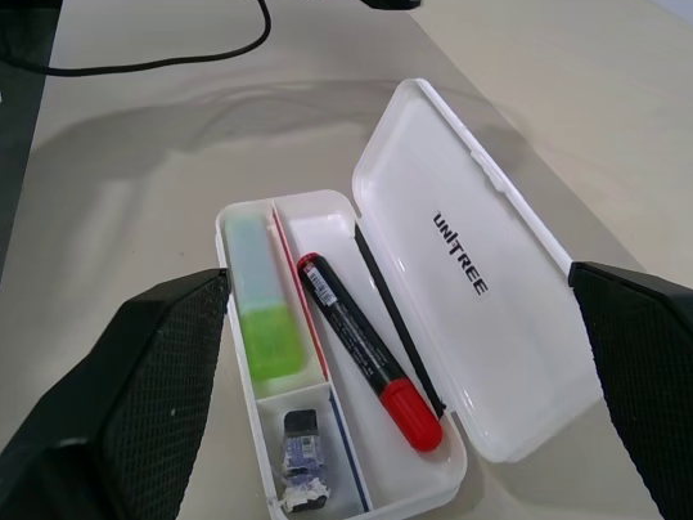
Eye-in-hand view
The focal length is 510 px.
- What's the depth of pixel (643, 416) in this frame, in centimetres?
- 7.6 centimetres
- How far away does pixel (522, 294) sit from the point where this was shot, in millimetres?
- 196 millimetres
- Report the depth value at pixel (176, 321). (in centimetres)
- 7.6 centimetres
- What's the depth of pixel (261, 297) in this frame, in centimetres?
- 26.9 centimetres
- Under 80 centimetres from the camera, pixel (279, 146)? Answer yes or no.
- Yes
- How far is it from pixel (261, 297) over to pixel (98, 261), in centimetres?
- 9.8 centimetres
